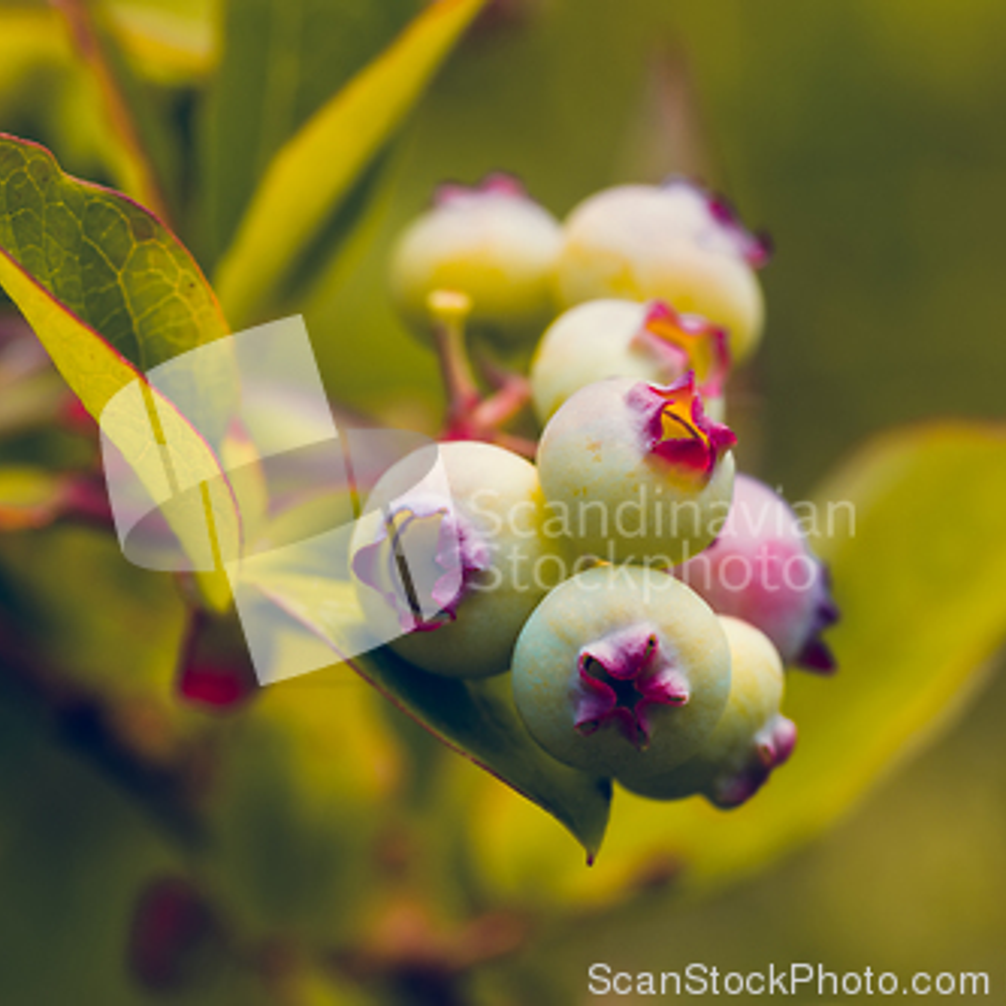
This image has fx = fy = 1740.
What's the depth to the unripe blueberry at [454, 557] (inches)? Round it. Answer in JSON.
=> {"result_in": 3}
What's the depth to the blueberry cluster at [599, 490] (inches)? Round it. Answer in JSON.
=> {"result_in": 3}
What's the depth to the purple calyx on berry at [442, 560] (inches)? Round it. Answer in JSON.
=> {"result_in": 3}
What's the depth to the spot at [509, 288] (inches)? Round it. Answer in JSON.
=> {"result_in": 4}
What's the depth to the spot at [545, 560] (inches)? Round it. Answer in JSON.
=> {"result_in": 3}
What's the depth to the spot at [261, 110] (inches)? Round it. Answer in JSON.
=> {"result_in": 4}
